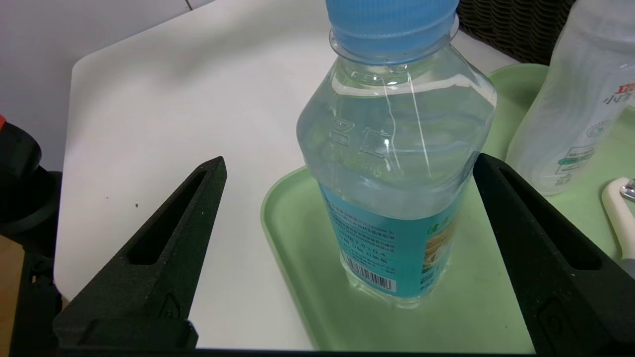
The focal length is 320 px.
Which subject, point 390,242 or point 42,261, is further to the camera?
point 42,261

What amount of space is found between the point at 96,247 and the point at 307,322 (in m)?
0.195

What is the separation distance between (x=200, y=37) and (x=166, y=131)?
0.638ft

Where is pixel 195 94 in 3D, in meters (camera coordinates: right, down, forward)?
(-0.146, -0.101, 0.376)

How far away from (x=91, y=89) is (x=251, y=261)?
0.379m

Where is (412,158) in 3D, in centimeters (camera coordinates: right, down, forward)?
(2.6, -0.6, 9.3)

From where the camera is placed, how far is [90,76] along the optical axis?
1.497ft

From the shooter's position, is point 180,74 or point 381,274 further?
point 180,74

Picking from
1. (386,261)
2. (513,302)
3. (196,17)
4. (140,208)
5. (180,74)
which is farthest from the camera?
(196,17)

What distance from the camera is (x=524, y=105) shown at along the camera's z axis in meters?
0.259

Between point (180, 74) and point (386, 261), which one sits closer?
point (386, 261)

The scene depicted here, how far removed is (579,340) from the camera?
0.210ft

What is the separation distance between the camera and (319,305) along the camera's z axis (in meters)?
0.200

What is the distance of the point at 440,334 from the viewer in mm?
177

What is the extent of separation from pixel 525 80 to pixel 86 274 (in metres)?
0.391

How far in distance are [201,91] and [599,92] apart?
35.8 cm

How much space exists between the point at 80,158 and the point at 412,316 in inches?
14.40

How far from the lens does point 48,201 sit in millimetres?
336

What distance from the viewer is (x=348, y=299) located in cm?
19.9

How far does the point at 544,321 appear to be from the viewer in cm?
7.5

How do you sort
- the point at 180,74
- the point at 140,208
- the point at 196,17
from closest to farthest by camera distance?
the point at 140,208 → the point at 180,74 → the point at 196,17

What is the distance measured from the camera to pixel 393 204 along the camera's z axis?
0.331ft

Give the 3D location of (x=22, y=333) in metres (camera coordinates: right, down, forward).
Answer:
(-0.317, 0.163, 0.341)
